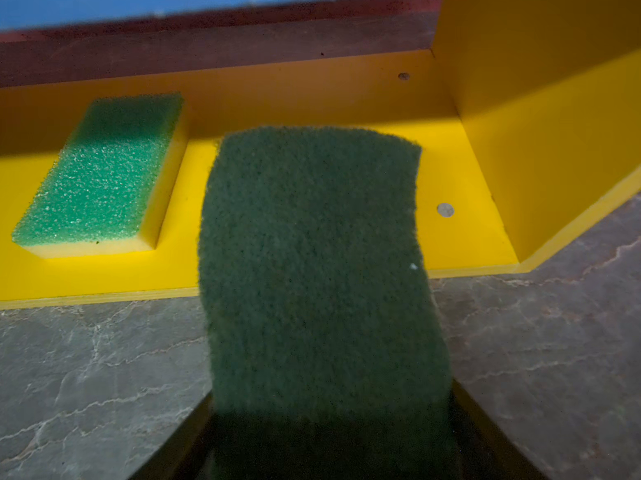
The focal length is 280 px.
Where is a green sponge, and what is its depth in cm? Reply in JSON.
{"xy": [96, 210], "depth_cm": 15.6}
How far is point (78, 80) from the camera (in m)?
0.281
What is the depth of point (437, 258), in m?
0.153
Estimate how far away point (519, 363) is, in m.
0.136
